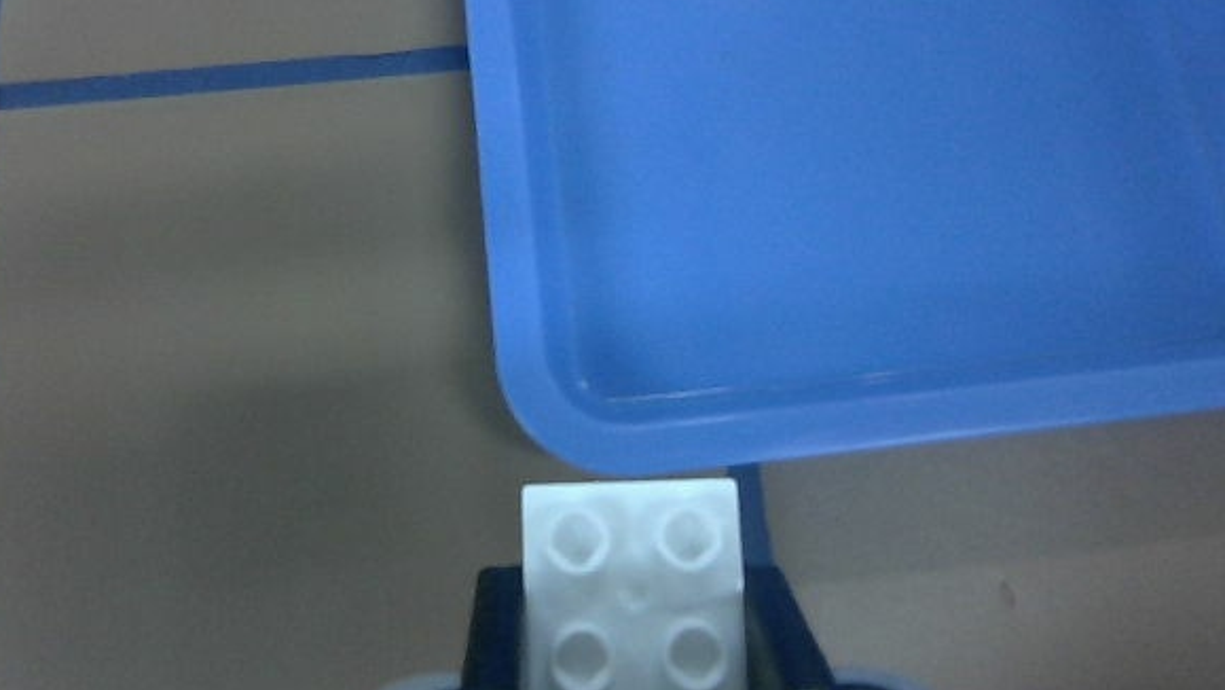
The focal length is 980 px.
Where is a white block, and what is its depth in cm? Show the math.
Location: (635, 614)
Edges: (528, 600), (742, 593)
Span in pixels = √((742 − 528)² + (600 − 593)²) = 214 px
Actual span ≈ 3.0 cm
Depth = focal length × actual span / span in pixels = 980 × 3.0 / 214 = 13.7 cm
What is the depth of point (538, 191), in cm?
29.7
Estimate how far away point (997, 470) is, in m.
0.30
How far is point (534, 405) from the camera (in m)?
0.27
